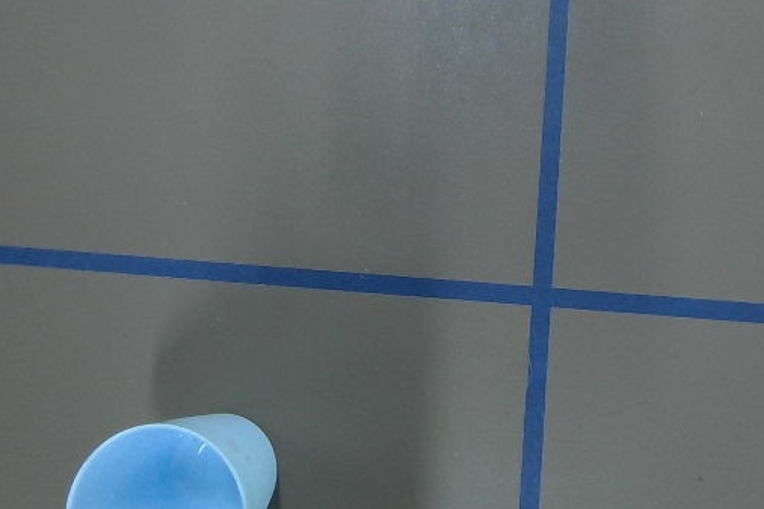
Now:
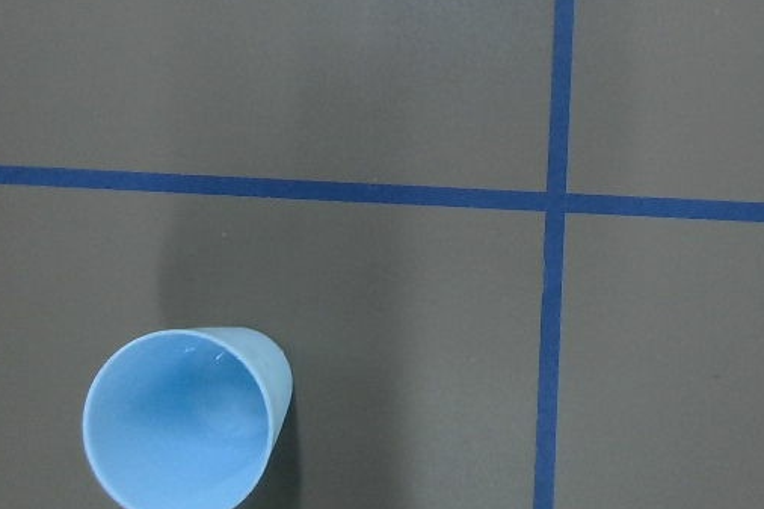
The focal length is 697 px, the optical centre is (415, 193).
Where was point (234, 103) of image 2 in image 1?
[233, 191]
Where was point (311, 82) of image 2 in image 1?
[308, 172]
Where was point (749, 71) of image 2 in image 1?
[734, 173]
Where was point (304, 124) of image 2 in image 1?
[299, 213]
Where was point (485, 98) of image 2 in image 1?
[475, 193]
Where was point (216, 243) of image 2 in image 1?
[210, 327]
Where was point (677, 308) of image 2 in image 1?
[662, 407]
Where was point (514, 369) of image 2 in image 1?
[498, 462]
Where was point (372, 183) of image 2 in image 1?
[363, 272]
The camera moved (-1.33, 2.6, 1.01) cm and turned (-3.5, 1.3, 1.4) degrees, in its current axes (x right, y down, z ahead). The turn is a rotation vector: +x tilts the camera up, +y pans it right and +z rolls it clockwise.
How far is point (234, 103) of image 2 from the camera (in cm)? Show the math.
Same point in image 1: (233, 191)
Lens distortion: small
Without the rotation = (233, 191) rotated by (3.5, -1.3, -1.4) degrees = (215, 153)
Disparity in y = 153 - 103 = 50 px
Pixels from centre = 153 - 193 = -40 px
Depth = (focal length * move down - pixels from centre * move ahead) / disparity = (697 * 2.6 - (-40) * 1.01) / 50 = (1812.2 - (-40.4)) / 50 = 1852.6 / 50 = 37.1 cm
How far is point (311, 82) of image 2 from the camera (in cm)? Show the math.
Same point in image 1: (308, 172)
Lens distortion: small
Without the rotation = (308, 172) rotated by (3.5, -1.3, -1.4) degrees = (290, 132)
Disparity in y = 132 - 82 = 50 px
Pixels from centre = 132 - 193 = -61 px
Depth = (focal length * move down - pixels from centre * move ahead) / disparity = (697 * 2.6 - (-61) * 1.01) / 50 = (1812.2 - (-61.61)) / 50 = 1873.81 / 50 = 37.5 cm
